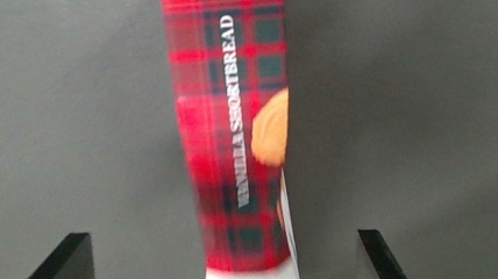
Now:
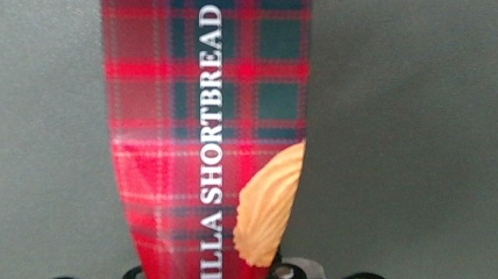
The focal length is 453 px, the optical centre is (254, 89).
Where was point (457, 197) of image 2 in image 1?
[417, 144]
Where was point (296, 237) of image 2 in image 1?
[295, 176]
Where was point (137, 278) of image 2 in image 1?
on the gripper
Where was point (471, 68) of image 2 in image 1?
[426, 47]
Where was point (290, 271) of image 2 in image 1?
on the gripper
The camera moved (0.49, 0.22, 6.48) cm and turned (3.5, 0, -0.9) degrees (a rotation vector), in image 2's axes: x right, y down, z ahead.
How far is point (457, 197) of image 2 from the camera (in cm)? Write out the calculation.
Same point in image 1: (417, 144)
Lens distortion: small
Corrected for the turn = (417, 144) rotated by (-3.5, 0, 0.9) degrees = (417, 175)
Disparity in x = 417 - 457 = -40 px
Pixels from centre = 417 - 254 = 163 px
Depth = (focal length * move right - pixels from centre * move ahead) / disparity = (453 * 0.49 - 163 * 6.48) / (-40) = (221.97 - 1056.24) / (-40) = -834.27 / (-40) = 20.9 cm
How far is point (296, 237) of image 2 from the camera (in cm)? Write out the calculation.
Same point in image 1: (295, 176)
Lens distortion: small
Corrected for the turn = (295, 176) rotated by (-3.5, 0, 0.9) degrees = (294, 206)
Disparity in y = 206 - 237 = -31 px
Pixels from centre = 206 - 89 = 117 px
Depth = (focal length * move down - pixels from centre * move ahead) / disparity = (453 * 0.22 - 117 * 6.48) / (-31) = (99.66 - 758.16) / (-31) = -658.5 / (-31) = 21.2 cm
